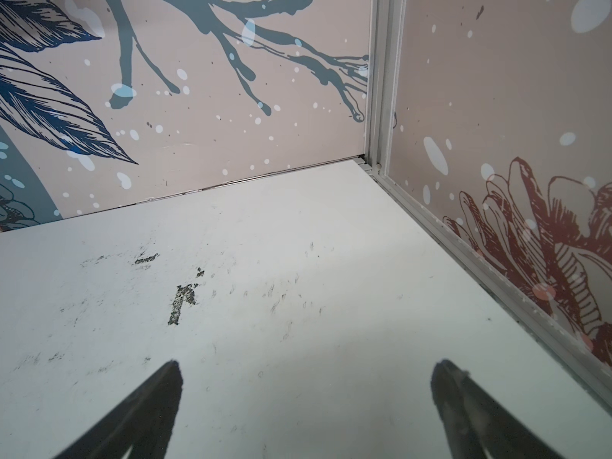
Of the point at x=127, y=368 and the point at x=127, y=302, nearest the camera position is the point at x=127, y=368.
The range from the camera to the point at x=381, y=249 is 295 mm.
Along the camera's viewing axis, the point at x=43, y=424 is 190 mm out.
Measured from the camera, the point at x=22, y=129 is 372 mm away.
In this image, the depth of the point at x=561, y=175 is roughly 224 mm.
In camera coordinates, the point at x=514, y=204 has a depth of 274 mm.
